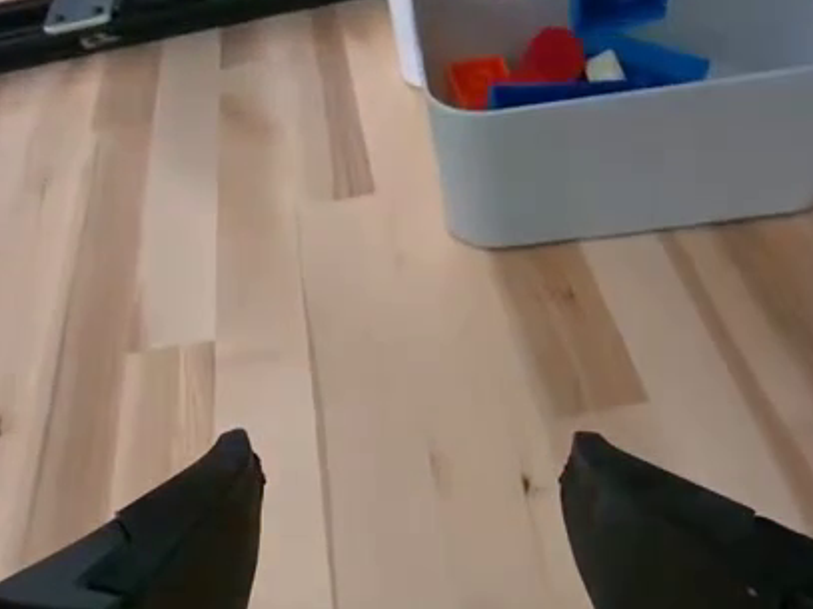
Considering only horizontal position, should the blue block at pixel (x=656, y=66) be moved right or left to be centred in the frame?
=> Left
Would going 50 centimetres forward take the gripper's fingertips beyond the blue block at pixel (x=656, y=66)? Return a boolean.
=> True
